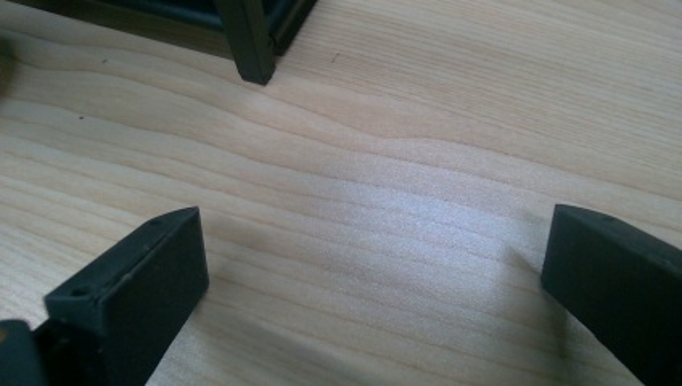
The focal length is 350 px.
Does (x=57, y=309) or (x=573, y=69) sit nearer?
(x=57, y=309)

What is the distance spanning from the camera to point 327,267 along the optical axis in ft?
0.322

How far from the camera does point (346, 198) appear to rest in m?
0.107

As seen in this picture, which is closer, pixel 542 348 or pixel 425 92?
pixel 542 348

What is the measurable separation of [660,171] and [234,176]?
0.137 meters

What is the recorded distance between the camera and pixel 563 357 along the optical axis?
88mm

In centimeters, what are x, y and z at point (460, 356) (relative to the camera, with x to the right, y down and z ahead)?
(3.1, 4.1, 8.8)

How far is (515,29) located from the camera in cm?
14.1

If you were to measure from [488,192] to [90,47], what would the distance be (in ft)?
0.521

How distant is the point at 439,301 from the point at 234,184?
0.230ft

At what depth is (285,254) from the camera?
100mm

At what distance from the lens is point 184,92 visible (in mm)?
127

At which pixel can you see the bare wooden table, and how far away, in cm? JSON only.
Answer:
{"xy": [386, 161], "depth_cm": 11.3}

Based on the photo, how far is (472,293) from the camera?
0.095 metres

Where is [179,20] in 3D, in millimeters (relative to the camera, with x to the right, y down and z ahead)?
(-56, -61, 121)

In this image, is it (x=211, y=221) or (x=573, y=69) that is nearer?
(x=211, y=221)

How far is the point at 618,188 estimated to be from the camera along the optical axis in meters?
0.109

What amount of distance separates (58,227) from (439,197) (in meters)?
0.115
